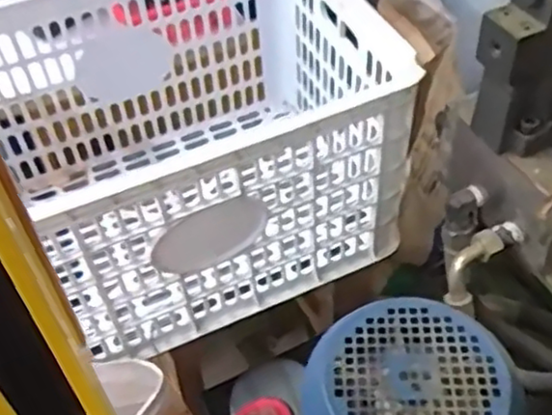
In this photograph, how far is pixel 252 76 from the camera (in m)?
0.991

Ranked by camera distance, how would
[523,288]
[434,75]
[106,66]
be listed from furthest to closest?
[523,288]
[434,75]
[106,66]

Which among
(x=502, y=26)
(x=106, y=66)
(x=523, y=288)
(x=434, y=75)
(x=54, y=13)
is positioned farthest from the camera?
(x=523, y=288)

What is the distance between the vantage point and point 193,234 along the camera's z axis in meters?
0.682

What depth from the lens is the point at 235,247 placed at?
0.730 metres

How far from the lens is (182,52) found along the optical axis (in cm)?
92.4

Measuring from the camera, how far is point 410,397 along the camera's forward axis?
22.92 inches

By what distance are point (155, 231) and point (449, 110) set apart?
33.4 cm

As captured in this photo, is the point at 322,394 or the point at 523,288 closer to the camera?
the point at 322,394

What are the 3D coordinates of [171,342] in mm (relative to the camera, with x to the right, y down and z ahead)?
(-121, 156, 797)

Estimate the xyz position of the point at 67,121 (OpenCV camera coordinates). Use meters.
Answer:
(-0.285, -0.118, 0.934)

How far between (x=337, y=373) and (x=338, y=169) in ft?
0.675

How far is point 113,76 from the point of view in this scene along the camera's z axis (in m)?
0.909

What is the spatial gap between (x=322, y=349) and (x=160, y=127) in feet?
1.597

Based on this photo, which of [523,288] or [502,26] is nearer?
[502,26]

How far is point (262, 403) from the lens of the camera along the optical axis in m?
0.902

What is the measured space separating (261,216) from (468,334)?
23.4 cm

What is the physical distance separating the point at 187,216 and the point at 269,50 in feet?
1.298

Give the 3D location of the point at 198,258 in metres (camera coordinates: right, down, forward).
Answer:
(-0.081, 0.053, 0.716)

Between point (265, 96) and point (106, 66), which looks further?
point (265, 96)

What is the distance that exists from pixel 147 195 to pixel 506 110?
0.336 meters

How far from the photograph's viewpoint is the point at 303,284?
0.828 metres

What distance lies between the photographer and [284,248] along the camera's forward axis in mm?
849
